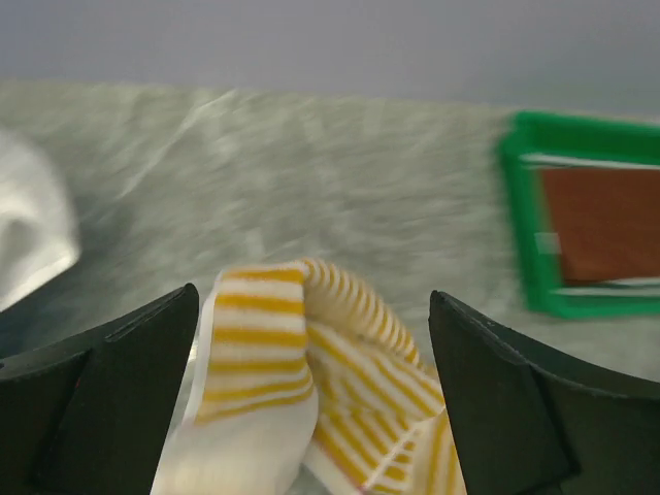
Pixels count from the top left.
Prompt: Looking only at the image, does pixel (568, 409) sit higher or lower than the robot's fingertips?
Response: Lower.

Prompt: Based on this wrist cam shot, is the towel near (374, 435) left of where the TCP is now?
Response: Nope.

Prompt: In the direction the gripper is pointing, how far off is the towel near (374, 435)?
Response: Roughly 18 millimeters.

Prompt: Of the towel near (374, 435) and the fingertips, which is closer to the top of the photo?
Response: The fingertips.

